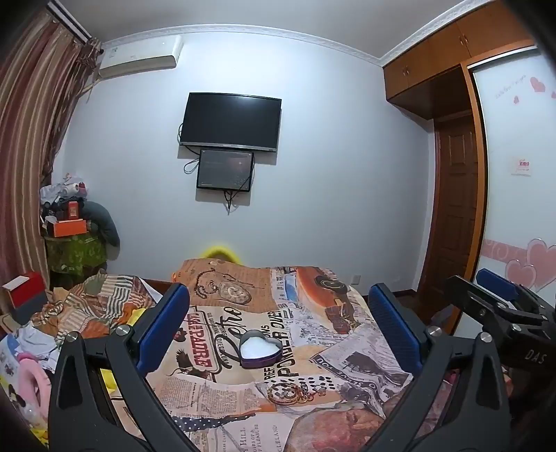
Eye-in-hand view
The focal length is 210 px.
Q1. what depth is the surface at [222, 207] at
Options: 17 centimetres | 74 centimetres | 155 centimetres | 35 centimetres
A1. 155 centimetres

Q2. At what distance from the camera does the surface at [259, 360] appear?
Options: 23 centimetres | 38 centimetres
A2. 38 centimetres

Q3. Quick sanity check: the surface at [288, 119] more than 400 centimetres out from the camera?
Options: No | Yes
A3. No

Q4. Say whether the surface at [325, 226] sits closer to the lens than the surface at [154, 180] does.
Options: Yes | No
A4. No

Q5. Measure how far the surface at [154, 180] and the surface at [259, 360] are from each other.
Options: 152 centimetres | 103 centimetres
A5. 152 centimetres

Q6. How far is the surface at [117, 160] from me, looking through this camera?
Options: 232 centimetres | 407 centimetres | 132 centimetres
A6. 132 centimetres

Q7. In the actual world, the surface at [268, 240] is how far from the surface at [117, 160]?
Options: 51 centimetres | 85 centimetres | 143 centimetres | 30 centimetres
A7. 143 centimetres

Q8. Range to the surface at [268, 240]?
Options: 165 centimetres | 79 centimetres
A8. 165 centimetres

